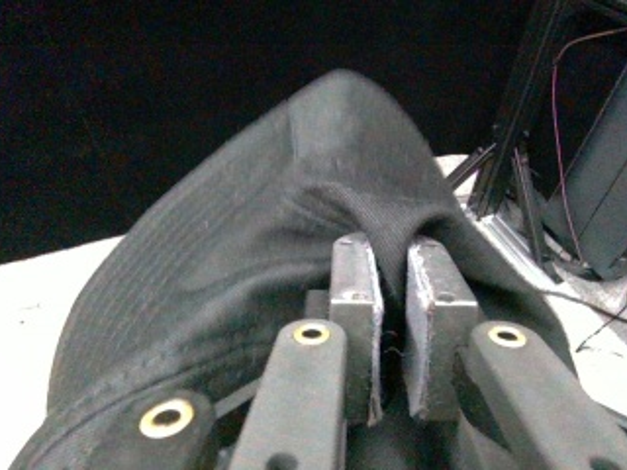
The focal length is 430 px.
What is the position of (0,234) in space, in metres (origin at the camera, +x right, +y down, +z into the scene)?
(-0.747, -0.003, 1.067)

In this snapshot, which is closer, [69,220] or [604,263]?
[69,220]

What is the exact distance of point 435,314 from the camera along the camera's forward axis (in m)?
0.072

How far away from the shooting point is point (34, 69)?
33.40 inches

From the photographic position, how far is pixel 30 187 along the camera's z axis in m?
1.007

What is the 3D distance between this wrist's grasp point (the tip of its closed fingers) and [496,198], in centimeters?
149.4

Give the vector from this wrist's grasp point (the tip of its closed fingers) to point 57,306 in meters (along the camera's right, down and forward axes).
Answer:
(-0.288, 0.070, 0.360)

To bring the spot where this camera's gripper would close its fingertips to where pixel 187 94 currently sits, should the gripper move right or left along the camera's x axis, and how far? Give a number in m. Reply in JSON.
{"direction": "left", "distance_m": 0.299}

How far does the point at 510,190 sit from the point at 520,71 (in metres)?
0.417

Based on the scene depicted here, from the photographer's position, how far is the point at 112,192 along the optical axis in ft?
3.566

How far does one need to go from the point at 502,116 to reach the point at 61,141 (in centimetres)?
119.0

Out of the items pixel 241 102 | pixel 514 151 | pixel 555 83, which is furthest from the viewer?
pixel 514 151

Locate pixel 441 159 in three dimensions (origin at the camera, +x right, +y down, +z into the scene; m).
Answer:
(0.430, -0.252, 1.396)

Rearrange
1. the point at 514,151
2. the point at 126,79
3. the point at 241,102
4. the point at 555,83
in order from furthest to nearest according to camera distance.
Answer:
the point at 514,151 > the point at 555,83 > the point at 241,102 > the point at 126,79

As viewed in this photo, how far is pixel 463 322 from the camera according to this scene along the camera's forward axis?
7.2cm

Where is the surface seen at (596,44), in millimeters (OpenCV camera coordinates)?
(730, -494, 1042)

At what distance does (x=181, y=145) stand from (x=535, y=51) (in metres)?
0.972

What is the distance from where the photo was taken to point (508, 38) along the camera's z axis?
116.2cm

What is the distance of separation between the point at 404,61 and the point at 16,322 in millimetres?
1007

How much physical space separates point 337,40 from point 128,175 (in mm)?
602

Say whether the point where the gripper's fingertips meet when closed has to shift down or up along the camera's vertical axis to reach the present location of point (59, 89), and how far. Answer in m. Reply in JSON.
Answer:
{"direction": "up", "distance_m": 0.300}

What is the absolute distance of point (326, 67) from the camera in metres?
1.044

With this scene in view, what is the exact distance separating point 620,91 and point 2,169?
4.841 feet

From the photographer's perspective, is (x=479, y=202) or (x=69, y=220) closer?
(x=69, y=220)

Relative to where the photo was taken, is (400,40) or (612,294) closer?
(400,40)

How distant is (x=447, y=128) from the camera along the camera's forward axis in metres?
1.316

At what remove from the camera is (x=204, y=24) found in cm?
89.0
